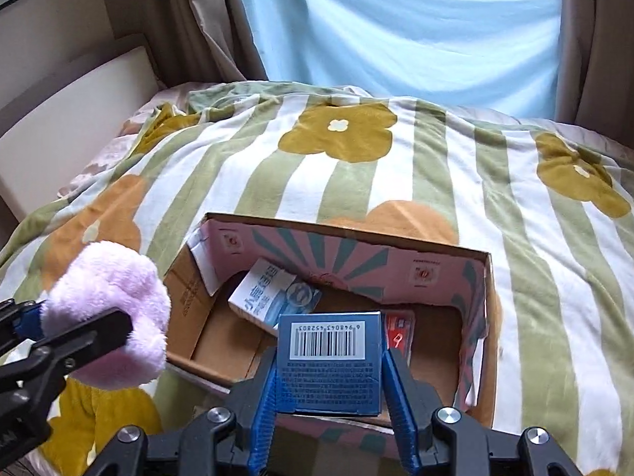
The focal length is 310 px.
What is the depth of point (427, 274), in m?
0.301
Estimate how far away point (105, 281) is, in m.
0.116
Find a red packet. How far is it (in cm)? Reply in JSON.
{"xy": [401, 333], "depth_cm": 30.3}
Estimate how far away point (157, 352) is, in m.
0.128
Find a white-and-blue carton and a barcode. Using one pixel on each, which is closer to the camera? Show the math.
White-and-blue carton: pixel (271, 298), depth ≈ 33.4 cm
Barcode: pixel (328, 341), depth ≈ 10.5 cm
Depths: 10.5 < 33.4
Closer to the camera: barcode
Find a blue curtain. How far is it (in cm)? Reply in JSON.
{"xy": [406, 23], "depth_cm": 70.8}
